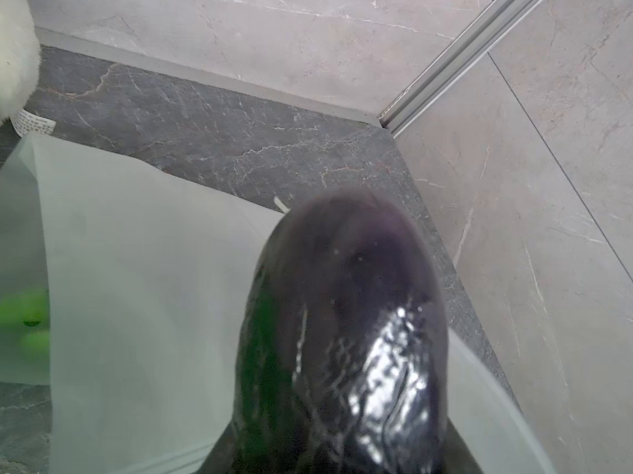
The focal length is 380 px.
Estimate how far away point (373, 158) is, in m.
0.570
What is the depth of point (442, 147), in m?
0.649
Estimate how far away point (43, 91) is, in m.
0.292
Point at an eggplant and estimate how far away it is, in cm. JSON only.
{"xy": [343, 362], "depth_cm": 6.6}
